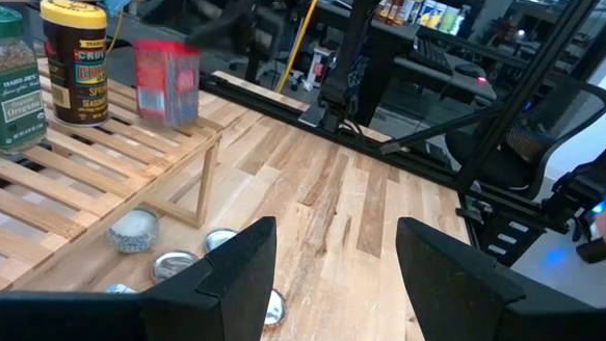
Q: Quick one: gripper-relative move to the green jar at [4, 115], all three components in centimetres?
A: 24.0 to the left; 1.1 up; 16.1 forward
